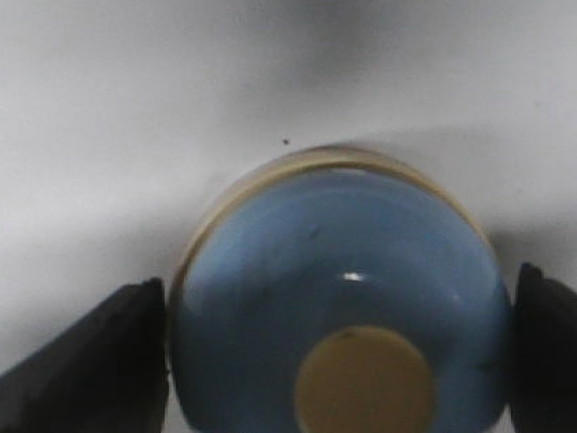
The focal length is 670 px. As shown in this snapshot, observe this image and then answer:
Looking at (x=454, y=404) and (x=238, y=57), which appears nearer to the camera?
(x=454, y=404)

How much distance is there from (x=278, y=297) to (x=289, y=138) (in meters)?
0.044

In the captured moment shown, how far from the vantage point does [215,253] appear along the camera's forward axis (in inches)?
4.21

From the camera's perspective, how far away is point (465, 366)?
10.3cm

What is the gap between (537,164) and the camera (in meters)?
0.137

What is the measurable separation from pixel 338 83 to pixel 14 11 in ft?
0.207

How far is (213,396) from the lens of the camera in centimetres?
10.6

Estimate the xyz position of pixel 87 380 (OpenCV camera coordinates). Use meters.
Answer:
(-0.025, 0.021, 0.090)

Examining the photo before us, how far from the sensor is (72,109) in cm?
13.3

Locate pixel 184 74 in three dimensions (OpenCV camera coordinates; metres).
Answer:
(-0.020, -0.028, 0.133)

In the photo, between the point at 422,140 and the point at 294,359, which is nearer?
the point at 294,359

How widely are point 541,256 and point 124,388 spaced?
0.087 m

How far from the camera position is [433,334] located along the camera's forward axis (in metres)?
0.101

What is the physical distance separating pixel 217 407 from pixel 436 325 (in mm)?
35

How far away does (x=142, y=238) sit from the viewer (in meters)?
0.137

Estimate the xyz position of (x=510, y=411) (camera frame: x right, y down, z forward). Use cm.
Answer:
(3.7, 3.3, 11.4)

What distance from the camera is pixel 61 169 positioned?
0.443 feet

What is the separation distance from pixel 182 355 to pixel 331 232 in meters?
0.030

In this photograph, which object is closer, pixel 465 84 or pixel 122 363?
pixel 122 363

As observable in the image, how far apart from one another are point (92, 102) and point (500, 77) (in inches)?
3.21

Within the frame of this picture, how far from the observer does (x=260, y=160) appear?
0.445 ft
